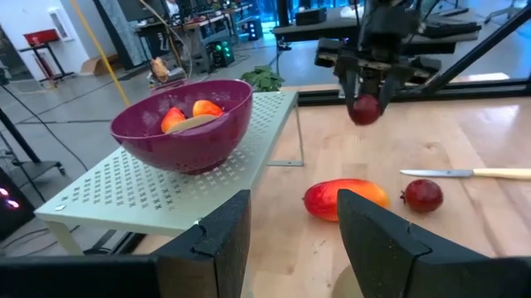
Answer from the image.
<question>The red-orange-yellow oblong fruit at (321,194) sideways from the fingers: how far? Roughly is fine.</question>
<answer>6 centimeters right</answer>
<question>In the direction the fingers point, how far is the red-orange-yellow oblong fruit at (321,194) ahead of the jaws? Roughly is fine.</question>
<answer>24 centimeters</answer>
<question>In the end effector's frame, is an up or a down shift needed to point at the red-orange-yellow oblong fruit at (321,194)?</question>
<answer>down</answer>
